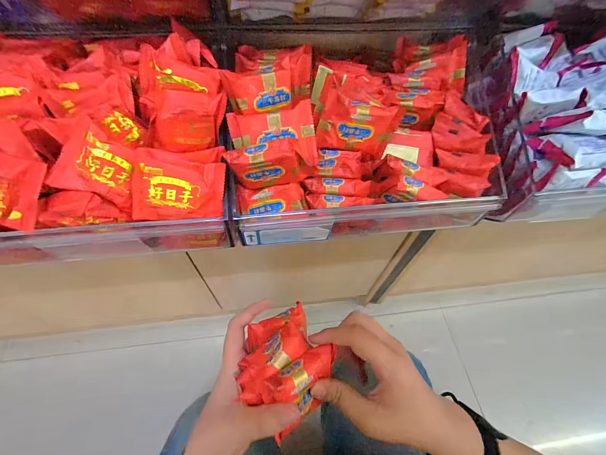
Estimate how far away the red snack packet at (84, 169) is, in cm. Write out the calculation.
Opposite edges: (47, 175), (131, 202)
Actual span ≈ 7.9 cm
Span in the image = √((131 - 47)² + (202 - 175)²) = 88 px
Focal length ≈ 280 px
Depth = focal length · actual span / span in the image = 280 · 7.9 / 88 = 25.1 cm
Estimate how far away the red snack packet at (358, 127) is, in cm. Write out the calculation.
Opposite edges: (319, 116), (396, 130)
Actual span ≈ 8.0 cm
Span in the image = √((396 - 319)² + (130 - 116)²) = 78 px
Depth = focal length · actual span / span in the image = 280 · 8.0 / 78 = 28.7 cm
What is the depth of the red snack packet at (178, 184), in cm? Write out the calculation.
Opposite edges: (131, 184), (224, 184)
Actual span ≈ 8.8 cm
Span in the image = 224 - 131 = 93 px
Depth = focal length · actual span / span in the image = 280 · 8.8 / 93 = 26.5 cm
